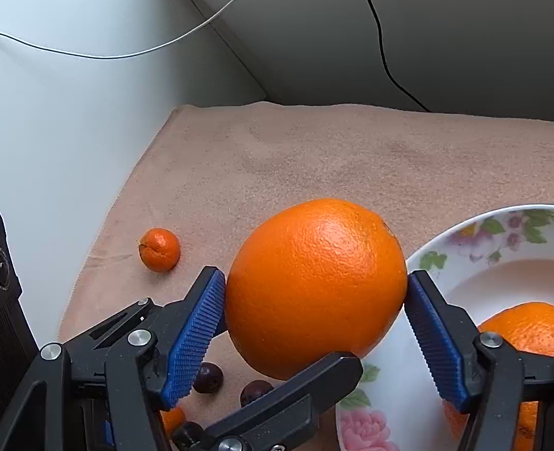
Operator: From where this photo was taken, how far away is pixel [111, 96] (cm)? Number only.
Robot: 35.9
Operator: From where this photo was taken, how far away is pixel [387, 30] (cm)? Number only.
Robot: 29.4
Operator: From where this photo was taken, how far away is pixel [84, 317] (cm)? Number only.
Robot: 35.0
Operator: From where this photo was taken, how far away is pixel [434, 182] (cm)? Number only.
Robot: 19.3
